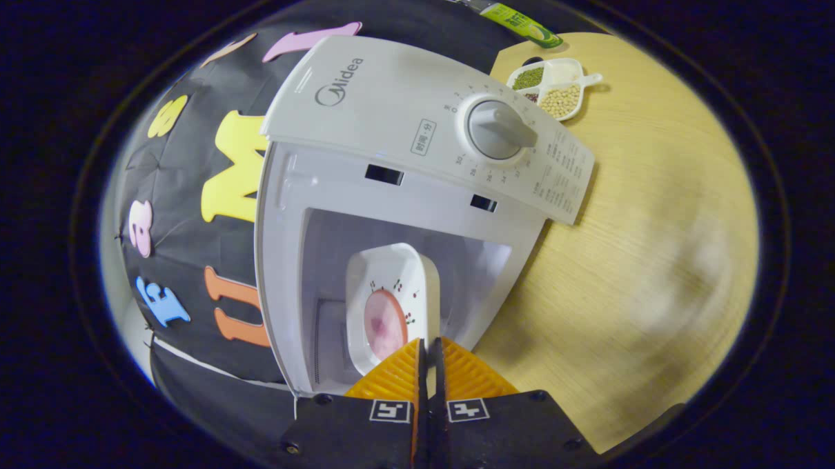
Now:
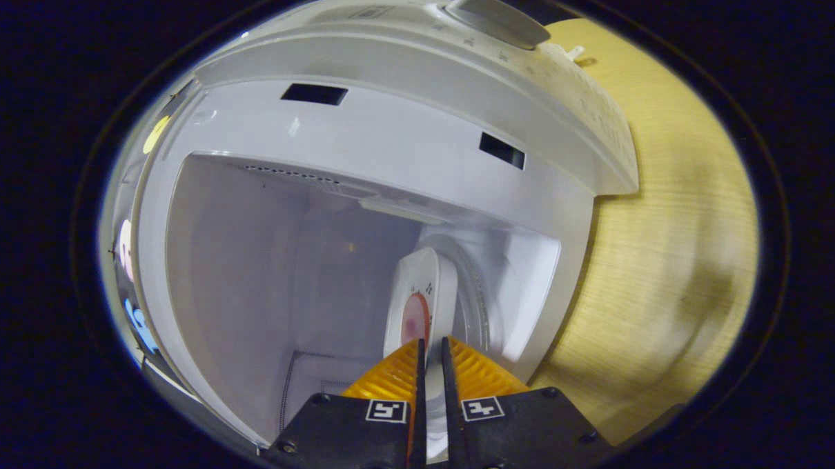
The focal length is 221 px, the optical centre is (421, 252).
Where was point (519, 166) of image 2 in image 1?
[492, 210]
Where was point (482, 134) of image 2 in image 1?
[473, 195]
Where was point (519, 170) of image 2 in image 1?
[492, 212]
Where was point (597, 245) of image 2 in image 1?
[544, 248]
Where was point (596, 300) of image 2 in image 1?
[536, 281]
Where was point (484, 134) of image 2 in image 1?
[474, 195]
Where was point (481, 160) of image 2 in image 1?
[469, 211]
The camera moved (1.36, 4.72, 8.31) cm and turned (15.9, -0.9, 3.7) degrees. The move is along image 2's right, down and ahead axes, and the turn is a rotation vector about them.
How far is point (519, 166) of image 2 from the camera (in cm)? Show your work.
Same point in image 1: (492, 210)
Lens distortion: too large to triangulate
Estimated depth ≈ 8.0 cm
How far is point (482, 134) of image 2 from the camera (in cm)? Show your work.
Same point in image 1: (473, 195)
Lens distortion: too large to triangulate
Estimated depth ≈ 7.0 cm
